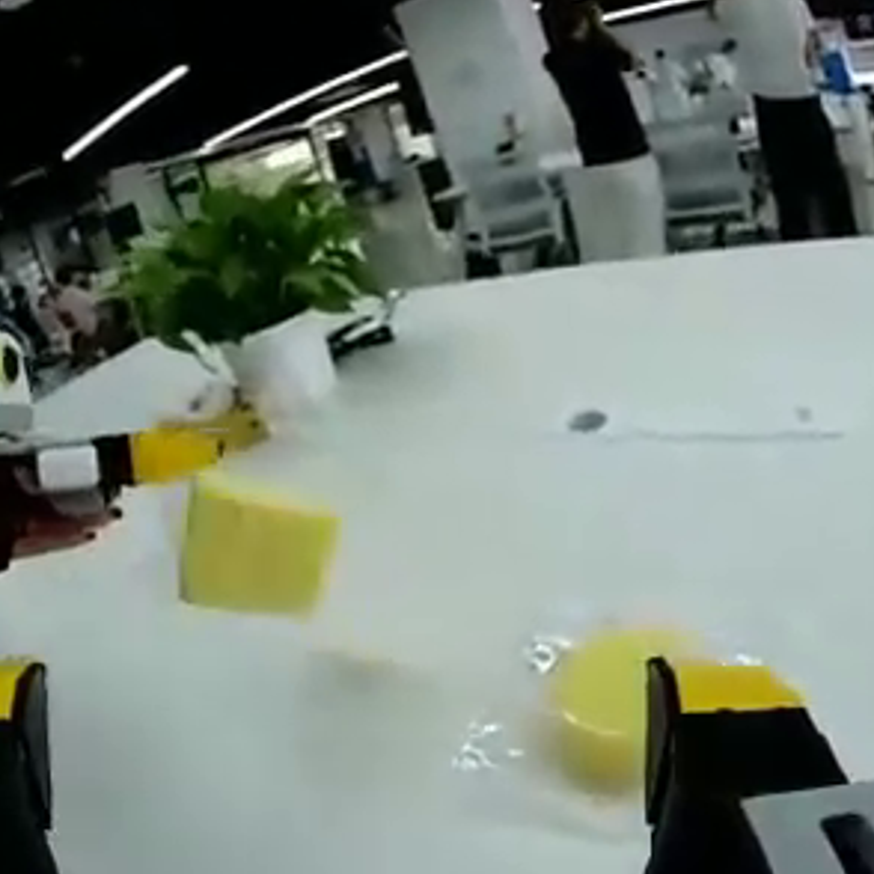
Cropping in from just one edge, from which edge, top or bottom, would the potted plant survive longer than the yellow block located at 260,545?
Options: bottom | top
bottom
Towing the potted plant and the yellow block located at 260,545 away from the lens together, is the yellow block located at 260,545 the trailing one?
Options: no | yes
yes
Making a collage where they overlap and the real depth order is kept, which of the yellow block located at 260,545 or the potted plant goes in front?
Options: the yellow block | the potted plant
the yellow block
